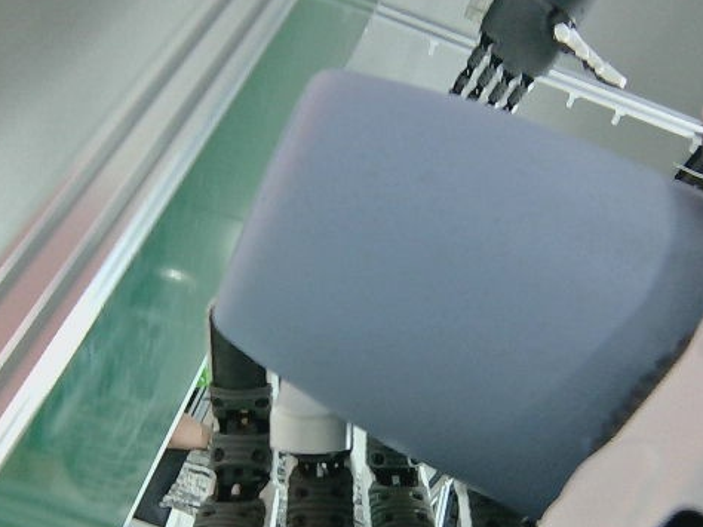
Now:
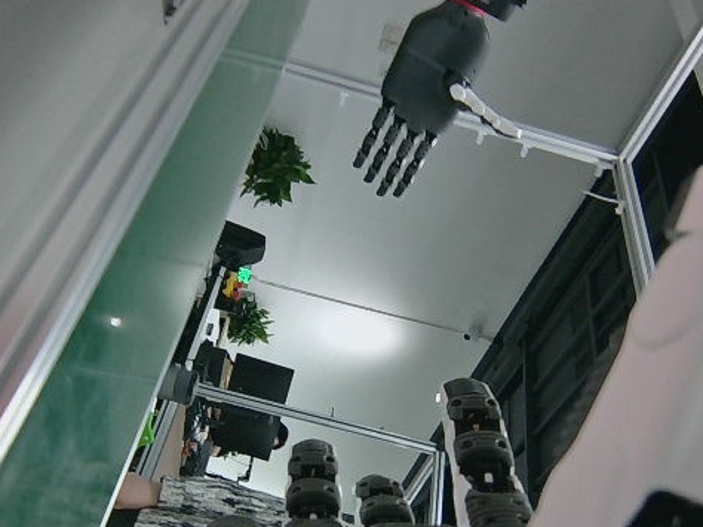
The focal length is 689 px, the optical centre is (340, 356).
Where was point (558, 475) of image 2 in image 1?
on the gripper
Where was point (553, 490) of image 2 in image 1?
on the gripper
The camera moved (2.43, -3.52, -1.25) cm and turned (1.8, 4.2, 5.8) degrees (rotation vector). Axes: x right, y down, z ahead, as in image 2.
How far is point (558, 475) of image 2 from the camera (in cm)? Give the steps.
In image 1: it moves with the camera, so can't triangulate
Depth by eye: about 10.0 cm
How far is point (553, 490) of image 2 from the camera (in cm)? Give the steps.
In image 1: it moves with the camera, so can't triangulate
Depth by eye: about 9.9 cm
